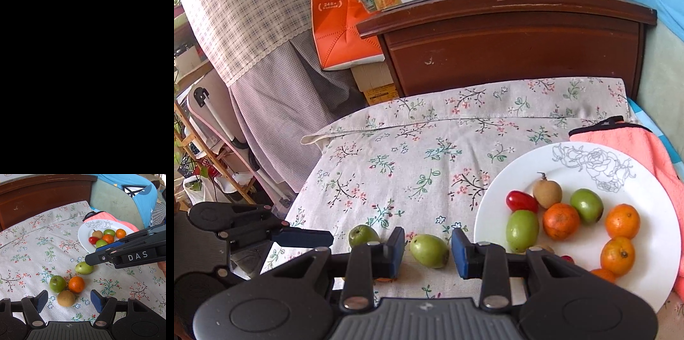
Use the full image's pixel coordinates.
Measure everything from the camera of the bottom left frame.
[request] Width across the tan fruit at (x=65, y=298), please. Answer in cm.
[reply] approx. 3.0 cm
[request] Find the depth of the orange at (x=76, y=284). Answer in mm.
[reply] approx. 180 mm
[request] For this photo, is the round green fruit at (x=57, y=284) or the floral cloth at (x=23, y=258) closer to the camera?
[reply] the round green fruit
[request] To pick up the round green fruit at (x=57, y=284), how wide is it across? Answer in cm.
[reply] approx. 2.9 cm
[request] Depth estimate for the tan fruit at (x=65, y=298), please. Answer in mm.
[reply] approx. 165 mm
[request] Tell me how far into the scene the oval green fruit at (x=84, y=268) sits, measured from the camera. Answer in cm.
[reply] approx. 20.1 cm
